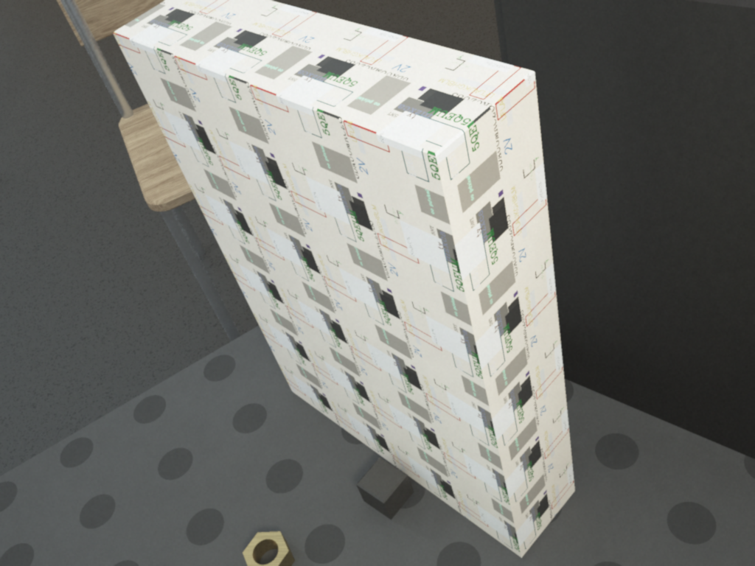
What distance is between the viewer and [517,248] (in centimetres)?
31.6

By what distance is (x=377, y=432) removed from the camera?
498mm

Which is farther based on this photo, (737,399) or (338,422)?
(338,422)

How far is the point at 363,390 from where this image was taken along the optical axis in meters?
0.462

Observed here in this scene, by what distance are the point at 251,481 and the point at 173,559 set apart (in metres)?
0.068

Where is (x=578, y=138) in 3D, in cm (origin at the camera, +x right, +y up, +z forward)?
(9.7, 7.0, 38.2)

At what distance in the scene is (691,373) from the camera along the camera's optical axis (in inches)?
17.69

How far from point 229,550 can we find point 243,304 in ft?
5.071

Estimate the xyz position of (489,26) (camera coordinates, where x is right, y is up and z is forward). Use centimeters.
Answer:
(38.4, 87.4, 270.9)

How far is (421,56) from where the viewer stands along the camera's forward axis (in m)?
0.299

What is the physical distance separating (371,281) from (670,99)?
14.9 centimetres

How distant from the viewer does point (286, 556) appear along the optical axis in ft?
1.566

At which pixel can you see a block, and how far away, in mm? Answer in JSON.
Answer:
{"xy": [385, 488], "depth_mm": 482}

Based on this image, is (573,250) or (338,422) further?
(338,422)

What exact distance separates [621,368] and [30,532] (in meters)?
0.411

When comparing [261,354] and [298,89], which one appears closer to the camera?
[298,89]

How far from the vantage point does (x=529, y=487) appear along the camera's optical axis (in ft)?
1.386

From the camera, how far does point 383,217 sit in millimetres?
307
